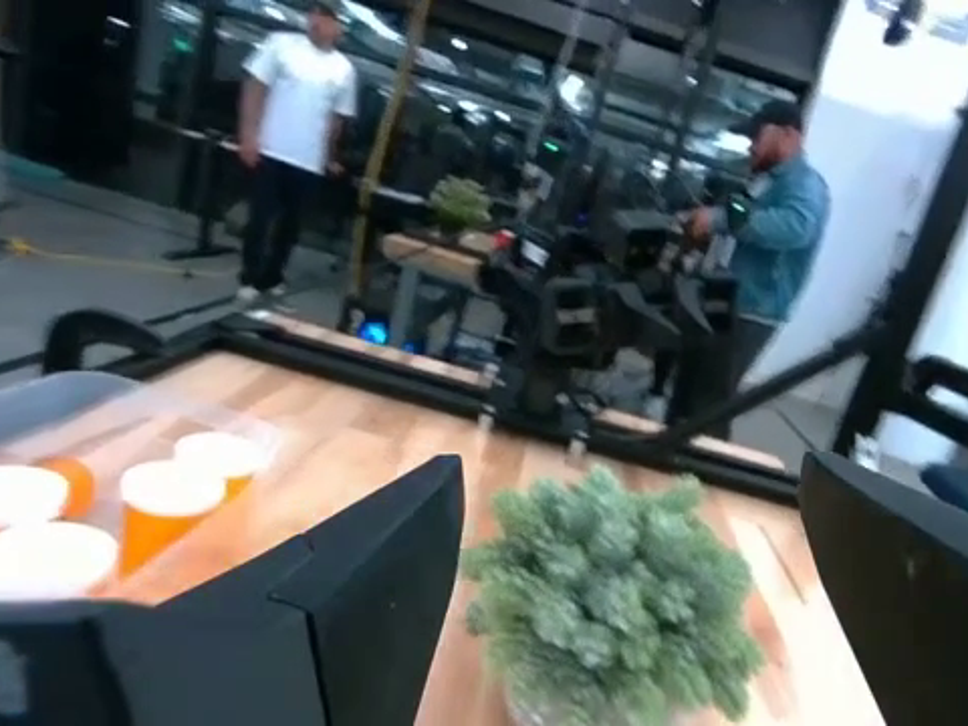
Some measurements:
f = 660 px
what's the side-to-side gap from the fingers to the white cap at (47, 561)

Left 23.2 centimeters

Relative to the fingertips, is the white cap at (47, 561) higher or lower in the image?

Lower

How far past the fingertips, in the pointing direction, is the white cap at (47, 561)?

12.8 centimeters

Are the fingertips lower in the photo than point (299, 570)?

No

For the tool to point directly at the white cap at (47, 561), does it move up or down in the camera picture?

Down

